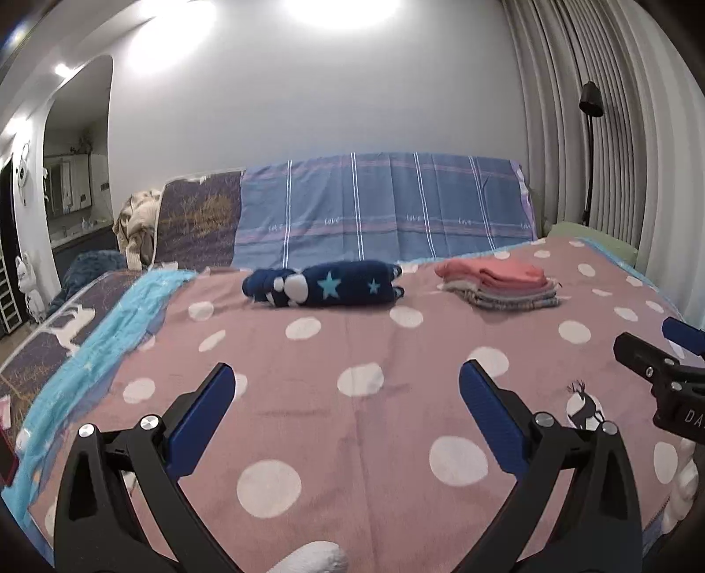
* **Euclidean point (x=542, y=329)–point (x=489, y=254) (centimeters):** 64.2
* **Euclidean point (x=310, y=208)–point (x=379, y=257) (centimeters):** 38.0
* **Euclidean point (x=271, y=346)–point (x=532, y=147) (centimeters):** 185.7
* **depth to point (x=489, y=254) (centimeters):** 98.4
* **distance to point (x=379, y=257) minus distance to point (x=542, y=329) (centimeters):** 68.9
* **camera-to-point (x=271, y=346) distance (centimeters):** 45.3
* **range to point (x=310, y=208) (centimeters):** 116.8
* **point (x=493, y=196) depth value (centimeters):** 118.2
